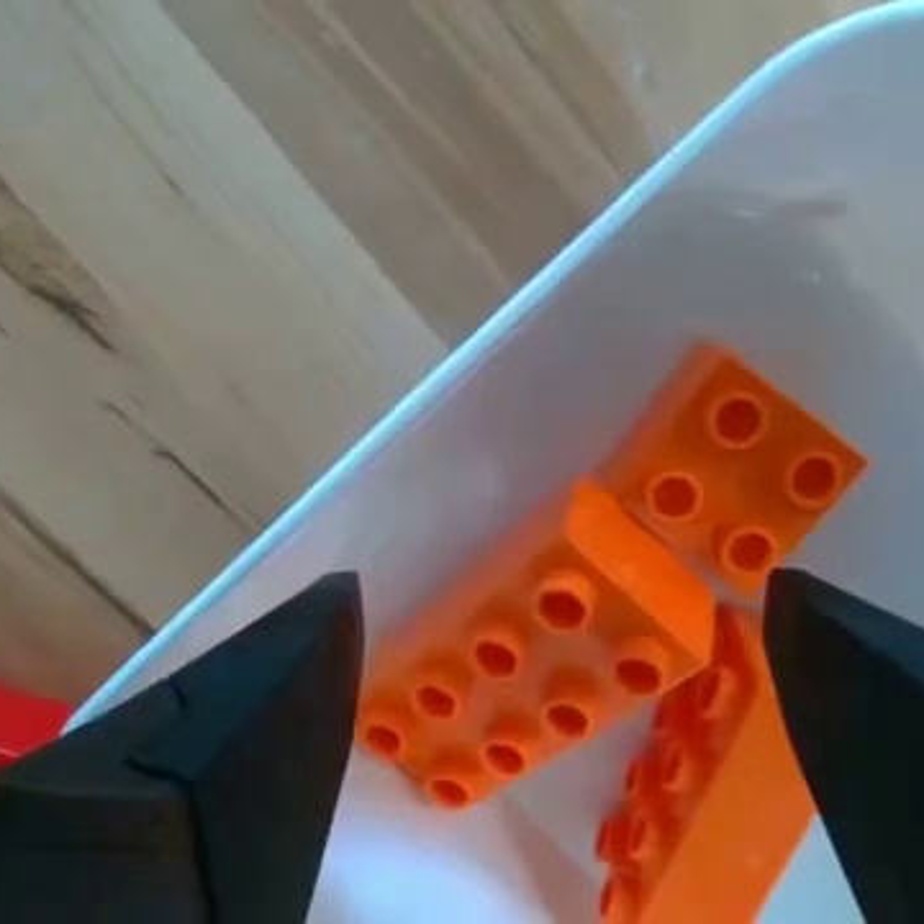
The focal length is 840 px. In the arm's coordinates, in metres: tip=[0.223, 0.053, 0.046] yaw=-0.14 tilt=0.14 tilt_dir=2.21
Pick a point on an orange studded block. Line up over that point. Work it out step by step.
Orange studded block: at (730, 470)
Going straight down, the gripper lands at: (573, 562)
Gap right in the image ≈ 0.025 m
Gap up in the image ≈ 0.011 m
Image right, in the arm's axes = (cos(yaw), sin(yaw)) = (cos(-0.14), sin(-0.14)) = (0.990, -0.140)
Image up, in the arm's axes = (-sin(yaw), cos(yaw)) = (0.140, 0.990)
Move = gap right × image right + gap up × image up = 0.025 × (0.990, -0.140) + 0.011 × (0.140, 0.990) = (0.026, 0.007) m
Goal = tip + move = (0.223, 0.053) + (0.026, 0.007) = (0.249, 0.060) m
Distance to move = √(0.026² + 0.007²) = 0.027 m
Lined up before the move (within 0.02 m)? 0.027 ≥ 0.02, so no
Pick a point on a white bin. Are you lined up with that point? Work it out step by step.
White bin: at (850, 234)
Going straight down, the gripper lands at: (573, 562)
Gap right in the image ≈ 0.049 m
Gap up in the image ≈ 0.047 m
Image right, in the arm's axes = (cos(yaw), sin(yaw)) = (cos(-0.14), sin(-0.14)) = (0.990, -0.140)
Image up, in the arm's axes = (-sin(yaw), cos(yaw)) = (0.140, 0.990)
Move = gap right × image right + gap up × image up = 0.049 × (0.990, -0.140) + 0.047 × (0.140, 0.990) = (0.055, 0.040) m
Goal = tip + move = (0.223, 0.053) + (0.055, 0.040) = (0.278, 0.093) m
Distance to move = √(0.055² + 0.040²) = 0.068 m
Lined up (within 0.02 m)? 0.068 ≥ 0.02, so no
